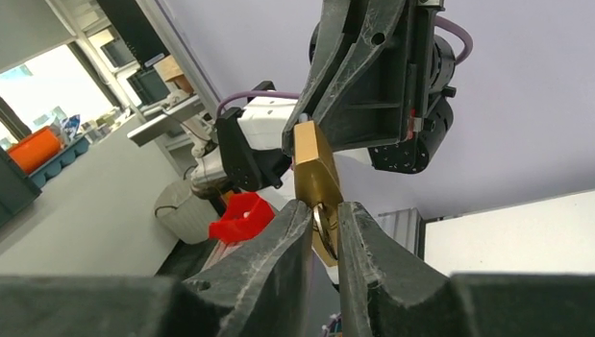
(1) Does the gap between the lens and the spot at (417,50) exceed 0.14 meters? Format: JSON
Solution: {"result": true}
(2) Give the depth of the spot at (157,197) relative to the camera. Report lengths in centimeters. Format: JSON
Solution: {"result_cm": 303.0}
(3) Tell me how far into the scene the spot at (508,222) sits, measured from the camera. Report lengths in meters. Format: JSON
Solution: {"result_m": 0.751}
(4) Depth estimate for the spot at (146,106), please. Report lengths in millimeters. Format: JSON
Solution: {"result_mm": 3003}
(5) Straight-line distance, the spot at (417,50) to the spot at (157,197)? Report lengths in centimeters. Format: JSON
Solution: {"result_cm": 298.4}
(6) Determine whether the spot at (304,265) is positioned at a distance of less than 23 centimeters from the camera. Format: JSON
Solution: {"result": true}
